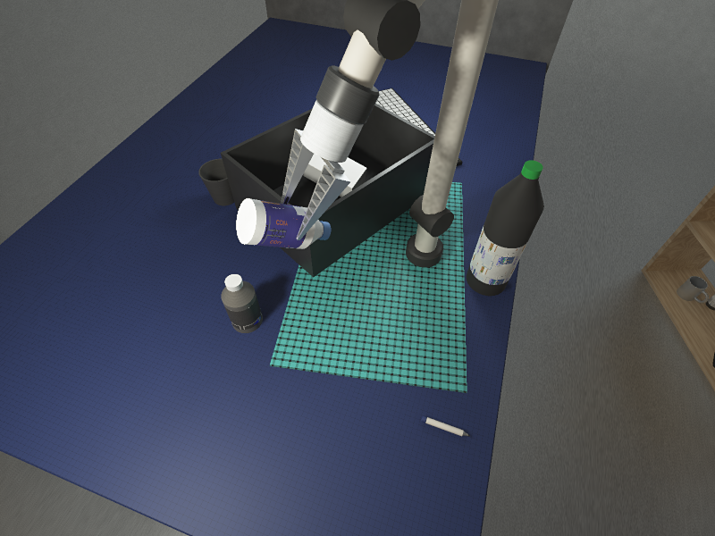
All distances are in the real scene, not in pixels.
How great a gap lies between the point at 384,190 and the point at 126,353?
2.034 ft

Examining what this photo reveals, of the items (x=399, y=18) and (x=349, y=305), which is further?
(x=349, y=305)

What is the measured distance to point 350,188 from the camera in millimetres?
1025

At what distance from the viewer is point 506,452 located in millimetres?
1326

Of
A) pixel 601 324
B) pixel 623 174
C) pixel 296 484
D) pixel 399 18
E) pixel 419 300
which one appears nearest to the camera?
pixel 399 18

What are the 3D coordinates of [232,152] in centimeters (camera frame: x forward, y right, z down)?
(94.6, -28.0, -26.0)

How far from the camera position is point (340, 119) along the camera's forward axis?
1.730 ft

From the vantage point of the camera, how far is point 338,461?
0.697m

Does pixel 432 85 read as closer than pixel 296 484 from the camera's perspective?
No

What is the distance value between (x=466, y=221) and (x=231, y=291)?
0.599 meters

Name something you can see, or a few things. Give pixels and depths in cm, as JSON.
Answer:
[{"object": "bottle", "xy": [506, 231], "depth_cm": 76.1}, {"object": "pen", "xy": [443, 426], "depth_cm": 72.5}]

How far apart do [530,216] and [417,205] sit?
0.744 feet

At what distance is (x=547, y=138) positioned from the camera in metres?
2.387

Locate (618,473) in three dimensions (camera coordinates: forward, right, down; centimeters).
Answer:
(129.3, 79.9, 62.9)

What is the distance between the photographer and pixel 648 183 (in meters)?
2.154

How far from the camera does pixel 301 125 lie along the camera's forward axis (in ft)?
3.435

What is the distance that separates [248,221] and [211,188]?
484 mm

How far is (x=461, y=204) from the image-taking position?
3.576ft
